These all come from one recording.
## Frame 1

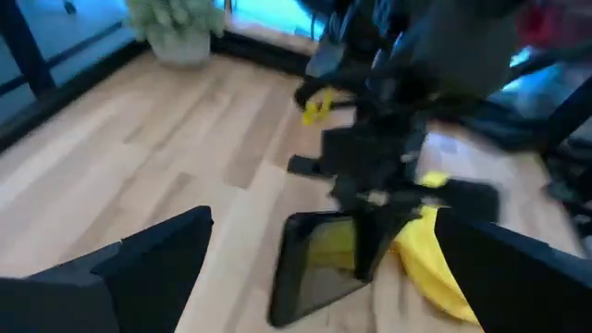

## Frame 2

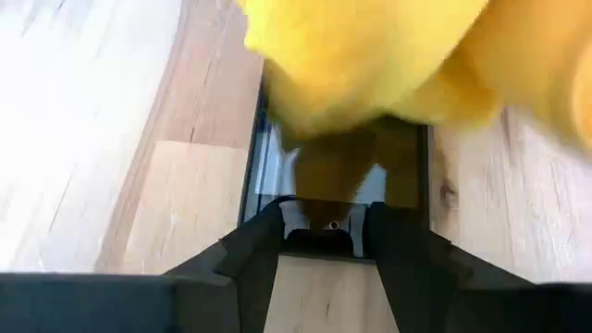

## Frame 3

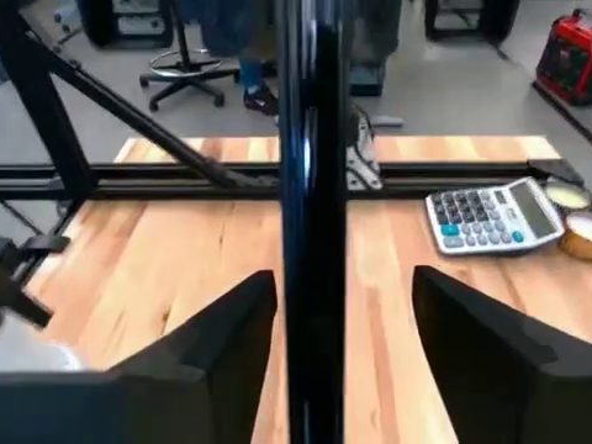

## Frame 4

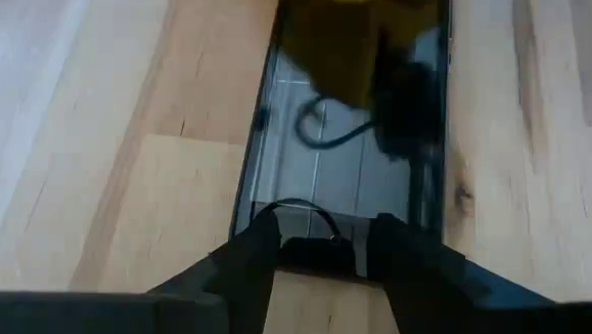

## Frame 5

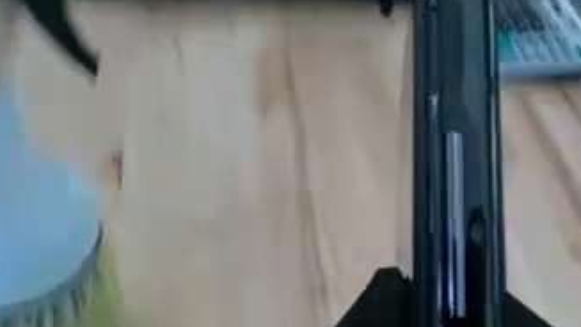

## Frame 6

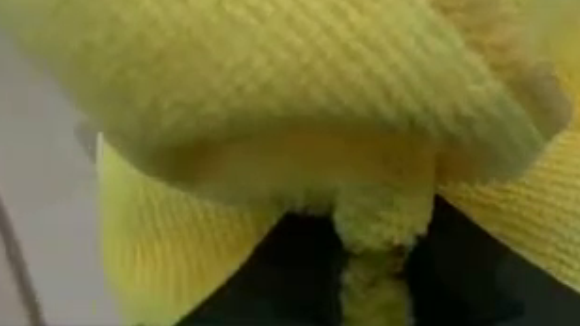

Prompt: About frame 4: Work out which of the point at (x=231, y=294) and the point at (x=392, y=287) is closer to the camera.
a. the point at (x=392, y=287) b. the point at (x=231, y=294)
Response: b

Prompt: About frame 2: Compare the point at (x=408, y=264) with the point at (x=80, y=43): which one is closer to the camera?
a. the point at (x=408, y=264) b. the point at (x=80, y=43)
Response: a

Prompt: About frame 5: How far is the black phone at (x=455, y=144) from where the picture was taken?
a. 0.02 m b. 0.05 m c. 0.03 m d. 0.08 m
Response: d

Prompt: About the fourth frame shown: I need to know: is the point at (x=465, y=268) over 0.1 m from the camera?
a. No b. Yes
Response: a

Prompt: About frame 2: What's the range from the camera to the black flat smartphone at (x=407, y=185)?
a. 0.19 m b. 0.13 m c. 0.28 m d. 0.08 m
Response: b

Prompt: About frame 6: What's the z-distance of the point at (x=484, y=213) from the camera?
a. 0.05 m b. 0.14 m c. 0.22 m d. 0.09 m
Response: d

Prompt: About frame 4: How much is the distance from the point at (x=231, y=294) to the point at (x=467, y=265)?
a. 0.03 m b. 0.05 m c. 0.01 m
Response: b

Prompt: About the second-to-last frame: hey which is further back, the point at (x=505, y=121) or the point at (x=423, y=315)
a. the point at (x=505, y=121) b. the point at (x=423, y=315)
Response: a

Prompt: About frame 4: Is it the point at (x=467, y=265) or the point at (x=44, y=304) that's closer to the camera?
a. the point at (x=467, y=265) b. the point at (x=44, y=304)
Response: b

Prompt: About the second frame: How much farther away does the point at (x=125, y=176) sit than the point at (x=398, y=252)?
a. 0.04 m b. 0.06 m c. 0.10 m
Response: a

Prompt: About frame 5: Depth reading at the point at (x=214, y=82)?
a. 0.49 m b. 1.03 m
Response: a

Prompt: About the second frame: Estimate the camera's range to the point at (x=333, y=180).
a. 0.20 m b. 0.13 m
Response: b

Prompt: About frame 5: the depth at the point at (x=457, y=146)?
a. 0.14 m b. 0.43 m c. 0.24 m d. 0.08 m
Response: d

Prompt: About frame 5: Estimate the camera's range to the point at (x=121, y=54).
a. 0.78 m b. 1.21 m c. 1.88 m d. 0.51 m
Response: d

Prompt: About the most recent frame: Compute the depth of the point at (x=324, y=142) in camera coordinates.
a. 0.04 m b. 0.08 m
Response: b

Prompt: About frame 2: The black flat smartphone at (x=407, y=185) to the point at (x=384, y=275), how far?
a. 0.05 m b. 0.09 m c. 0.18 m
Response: a

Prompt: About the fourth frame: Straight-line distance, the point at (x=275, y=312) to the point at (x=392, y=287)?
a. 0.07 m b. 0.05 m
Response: b

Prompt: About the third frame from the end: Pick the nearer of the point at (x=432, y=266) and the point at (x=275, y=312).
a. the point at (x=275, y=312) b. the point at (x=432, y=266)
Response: b

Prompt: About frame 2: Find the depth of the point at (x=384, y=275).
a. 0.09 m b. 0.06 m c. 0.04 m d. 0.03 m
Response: a

